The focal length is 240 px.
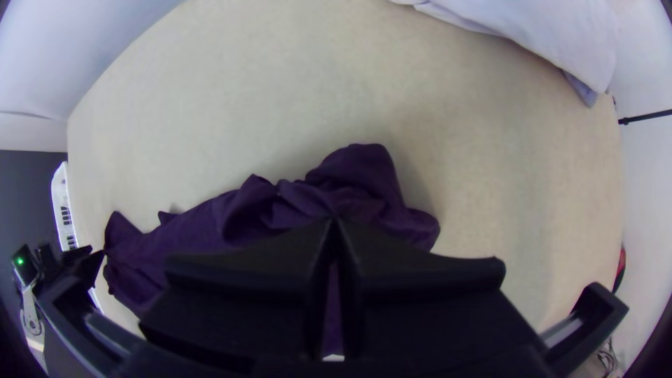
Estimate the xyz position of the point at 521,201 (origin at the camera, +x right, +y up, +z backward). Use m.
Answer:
(0.197, -0.044, -0.198)

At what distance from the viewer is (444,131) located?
21.4 centimetres

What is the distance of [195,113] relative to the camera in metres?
0.258

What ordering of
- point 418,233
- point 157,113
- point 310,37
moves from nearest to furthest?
point 418,233 < point 310,37 < point 157,113

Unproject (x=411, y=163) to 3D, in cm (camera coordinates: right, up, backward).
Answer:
(7.1, -0.3, -21.9)

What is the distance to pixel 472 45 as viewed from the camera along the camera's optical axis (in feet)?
0.682

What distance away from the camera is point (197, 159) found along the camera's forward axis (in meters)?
0.257

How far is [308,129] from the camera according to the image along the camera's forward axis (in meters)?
0.235

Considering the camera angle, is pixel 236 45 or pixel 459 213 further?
pixel 236 45

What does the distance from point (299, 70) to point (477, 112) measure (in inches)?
7.35

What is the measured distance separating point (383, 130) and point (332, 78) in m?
0.073

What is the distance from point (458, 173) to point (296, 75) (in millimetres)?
190

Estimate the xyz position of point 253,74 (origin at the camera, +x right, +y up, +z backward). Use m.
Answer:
(-0.093, 0.096, -0.246)

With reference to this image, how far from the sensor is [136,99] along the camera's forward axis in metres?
0.283

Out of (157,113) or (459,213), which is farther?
(157,113)

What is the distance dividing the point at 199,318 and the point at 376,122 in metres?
0.214

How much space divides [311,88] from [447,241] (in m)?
0.206

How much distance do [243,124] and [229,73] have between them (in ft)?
0.229

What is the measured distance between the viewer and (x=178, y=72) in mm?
266

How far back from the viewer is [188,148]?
10.21 inches

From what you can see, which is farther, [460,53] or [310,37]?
[310,37]

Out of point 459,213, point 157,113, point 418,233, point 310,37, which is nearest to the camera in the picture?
point 418,233

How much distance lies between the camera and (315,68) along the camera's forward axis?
0.235m
